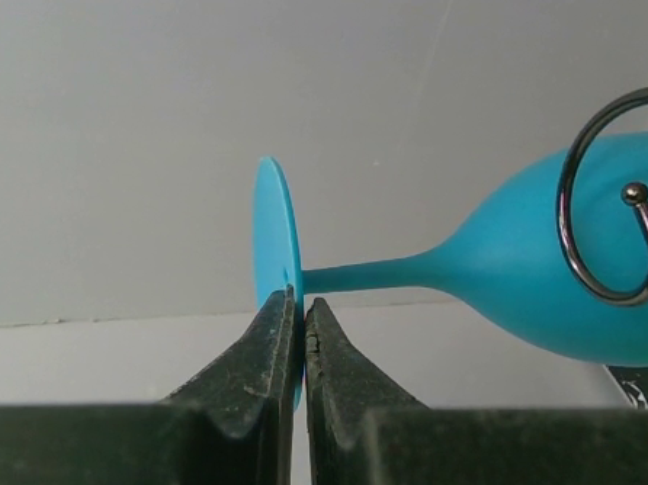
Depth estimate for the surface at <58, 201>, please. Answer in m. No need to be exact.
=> 0.43 metres or so.
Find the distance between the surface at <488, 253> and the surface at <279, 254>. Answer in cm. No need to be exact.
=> Around 6 centimetres, point to point.
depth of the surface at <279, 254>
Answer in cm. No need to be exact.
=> Around 16 centimetres.
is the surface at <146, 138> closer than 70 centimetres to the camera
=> yep
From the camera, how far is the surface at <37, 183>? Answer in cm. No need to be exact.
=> Looks like 42 centimetres.
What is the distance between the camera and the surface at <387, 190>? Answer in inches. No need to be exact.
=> 20 inches or so.
